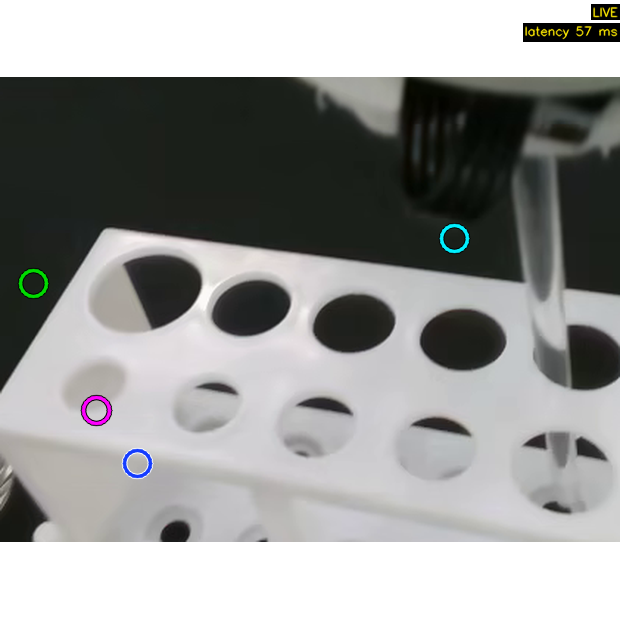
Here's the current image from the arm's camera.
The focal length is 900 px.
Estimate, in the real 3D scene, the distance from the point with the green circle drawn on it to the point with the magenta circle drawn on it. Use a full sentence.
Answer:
The point with the magenta circle drawn on it lies at a distance from the point with the green circle drawn on it of about 17.5 cm.
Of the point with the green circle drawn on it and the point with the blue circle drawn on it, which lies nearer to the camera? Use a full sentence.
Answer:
In the depth comparison of the point with the green circle drawn on it and the point with the blue circle drawn on it, the closer one is the point with the blue circle drawn on it.
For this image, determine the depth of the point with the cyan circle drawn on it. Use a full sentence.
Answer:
As far as I can tell, the point with the cyan circle drawn on it is 37.2 cm from the camera.
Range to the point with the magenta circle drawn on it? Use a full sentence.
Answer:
The camera depth at the point with the magenta circle drawn on it is 22.8 cm.
